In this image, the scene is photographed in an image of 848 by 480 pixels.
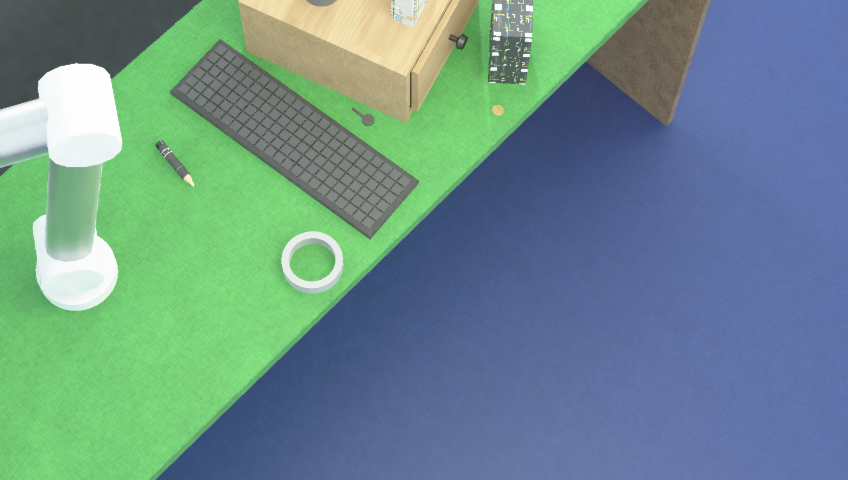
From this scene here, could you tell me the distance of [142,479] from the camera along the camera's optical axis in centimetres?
262.8

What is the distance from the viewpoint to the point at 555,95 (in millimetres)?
3815

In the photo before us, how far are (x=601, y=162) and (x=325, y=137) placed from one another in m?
1.07

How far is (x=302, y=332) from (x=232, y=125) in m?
0.38

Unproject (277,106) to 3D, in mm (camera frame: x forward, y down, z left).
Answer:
(2860, -225, 247)

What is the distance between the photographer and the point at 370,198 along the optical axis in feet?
9.18

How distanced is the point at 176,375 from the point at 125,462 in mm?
159

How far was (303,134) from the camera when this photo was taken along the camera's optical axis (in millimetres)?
2841

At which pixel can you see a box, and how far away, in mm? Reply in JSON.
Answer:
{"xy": [510, 41], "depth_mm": 2765}

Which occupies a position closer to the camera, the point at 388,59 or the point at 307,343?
the point at 388,59

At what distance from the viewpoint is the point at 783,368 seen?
3.57m

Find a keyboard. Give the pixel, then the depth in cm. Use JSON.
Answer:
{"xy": [295, 138], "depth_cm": 283.8}

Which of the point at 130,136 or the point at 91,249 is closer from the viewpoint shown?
the point at 91,249

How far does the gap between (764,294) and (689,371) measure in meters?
0.24

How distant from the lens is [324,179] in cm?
281.1

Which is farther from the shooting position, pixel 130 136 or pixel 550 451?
pixel 550 451

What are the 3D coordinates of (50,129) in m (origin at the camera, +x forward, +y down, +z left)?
(2.240, -0.146, 0.493)

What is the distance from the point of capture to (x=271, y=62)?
2.91 meters

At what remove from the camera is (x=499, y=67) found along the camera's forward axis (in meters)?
2.85
